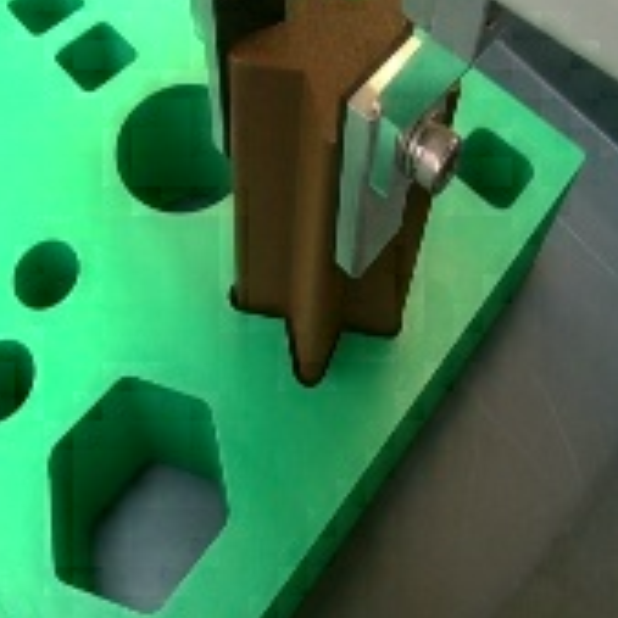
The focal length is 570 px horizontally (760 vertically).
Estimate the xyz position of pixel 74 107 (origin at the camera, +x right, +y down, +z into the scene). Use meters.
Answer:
(-0.095, -0.061, 0.224)

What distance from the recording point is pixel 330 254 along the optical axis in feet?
0.469

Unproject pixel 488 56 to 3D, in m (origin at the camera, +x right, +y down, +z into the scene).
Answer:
(0.103, -0.109, 0.335)

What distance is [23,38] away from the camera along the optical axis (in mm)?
240

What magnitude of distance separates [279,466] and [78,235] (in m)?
0.096

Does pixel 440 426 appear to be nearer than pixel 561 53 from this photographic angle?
Yes

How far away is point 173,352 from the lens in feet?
0.594

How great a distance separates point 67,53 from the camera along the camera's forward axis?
0.241 m

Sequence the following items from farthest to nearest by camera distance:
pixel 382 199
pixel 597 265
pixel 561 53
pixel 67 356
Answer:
pixel 561 53 → pixel 597 265 → pixel 67 356 → pixel 382 199

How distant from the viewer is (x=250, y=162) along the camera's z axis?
14.5 cm

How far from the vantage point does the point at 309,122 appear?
0.129 m

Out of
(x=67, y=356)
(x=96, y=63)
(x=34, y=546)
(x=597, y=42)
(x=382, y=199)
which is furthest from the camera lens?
(x=96, y=63)

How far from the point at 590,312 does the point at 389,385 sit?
0.431 feet

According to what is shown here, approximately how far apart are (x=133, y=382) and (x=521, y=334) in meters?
0.168

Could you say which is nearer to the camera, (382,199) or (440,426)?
(382,199)

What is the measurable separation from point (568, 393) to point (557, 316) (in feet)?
0.096

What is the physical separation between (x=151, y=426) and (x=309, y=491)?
63 millimetres

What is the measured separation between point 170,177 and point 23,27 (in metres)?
0.089

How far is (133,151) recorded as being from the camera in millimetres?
235

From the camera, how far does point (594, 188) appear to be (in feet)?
0.977

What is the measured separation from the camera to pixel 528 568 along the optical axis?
213 millimetres

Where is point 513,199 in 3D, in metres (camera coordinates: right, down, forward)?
(0.085, -0.034, 0.243)

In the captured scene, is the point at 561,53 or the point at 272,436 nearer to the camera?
the point at 272,436
